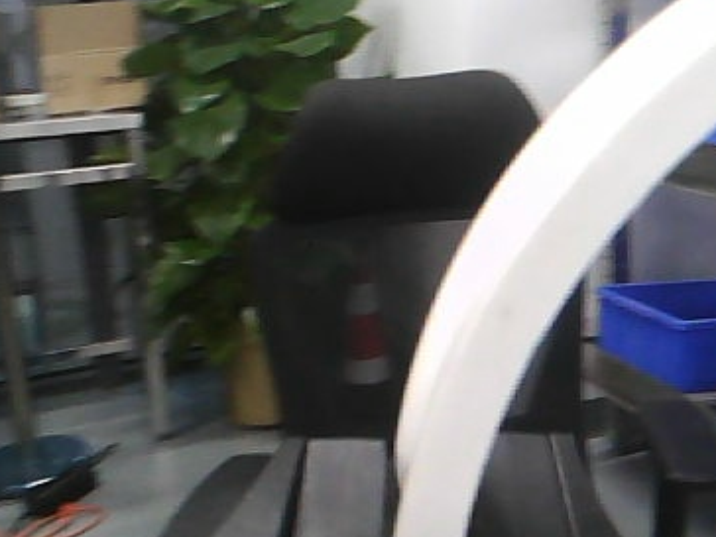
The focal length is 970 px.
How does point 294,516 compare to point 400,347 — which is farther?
point 400,347

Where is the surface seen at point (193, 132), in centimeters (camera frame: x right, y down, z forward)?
(-40.0, -33.3, 239.1)

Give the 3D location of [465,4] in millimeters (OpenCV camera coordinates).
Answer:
(253, -621, 2249)

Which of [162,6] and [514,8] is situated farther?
[162,6]

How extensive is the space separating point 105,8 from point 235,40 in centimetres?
34.1

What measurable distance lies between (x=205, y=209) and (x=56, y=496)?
2.642 feet

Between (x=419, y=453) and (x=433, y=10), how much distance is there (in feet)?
7.97

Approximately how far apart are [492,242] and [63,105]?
2.65 m

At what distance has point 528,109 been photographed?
54.38 inches

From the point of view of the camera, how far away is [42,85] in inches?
110.26

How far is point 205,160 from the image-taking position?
2538 mm

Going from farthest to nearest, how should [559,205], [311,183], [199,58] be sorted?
[199,58] → [311,183] → [559,205]

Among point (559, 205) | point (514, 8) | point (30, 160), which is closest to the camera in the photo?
point (559, 205)

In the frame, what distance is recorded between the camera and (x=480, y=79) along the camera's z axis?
4.586 ft

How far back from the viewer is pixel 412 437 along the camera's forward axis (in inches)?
3.39

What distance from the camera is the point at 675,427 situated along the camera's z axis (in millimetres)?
1220

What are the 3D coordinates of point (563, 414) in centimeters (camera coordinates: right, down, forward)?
(30.2, 21.4, 141.9)

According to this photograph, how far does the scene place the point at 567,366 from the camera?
1.42 m

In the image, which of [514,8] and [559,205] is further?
[514,8]

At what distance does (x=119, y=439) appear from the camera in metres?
2.87

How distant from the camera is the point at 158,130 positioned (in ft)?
8.56

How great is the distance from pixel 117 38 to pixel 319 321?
4.971ft

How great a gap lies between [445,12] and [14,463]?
162.1 cm
